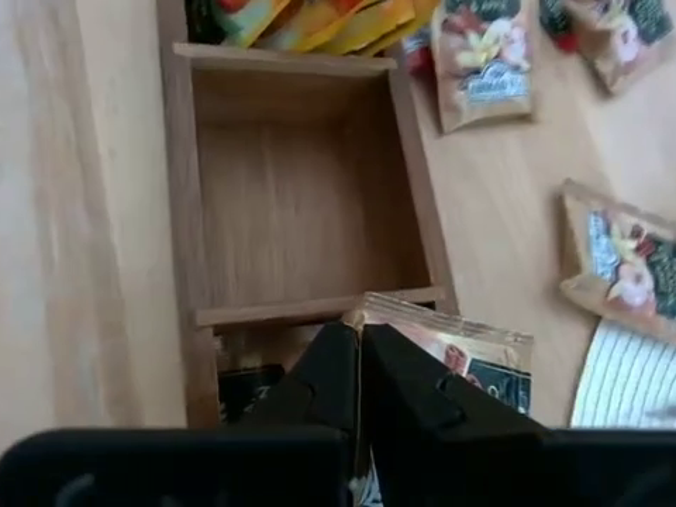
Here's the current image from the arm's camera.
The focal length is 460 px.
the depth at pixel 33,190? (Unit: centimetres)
15.0 cm.
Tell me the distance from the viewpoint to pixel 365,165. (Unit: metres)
0.192 m.
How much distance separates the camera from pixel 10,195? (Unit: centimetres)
14.7 cm.
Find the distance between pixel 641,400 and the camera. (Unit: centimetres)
21.8 cm.
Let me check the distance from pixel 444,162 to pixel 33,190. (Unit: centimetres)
16.8 cm.
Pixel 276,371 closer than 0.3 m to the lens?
Yes.
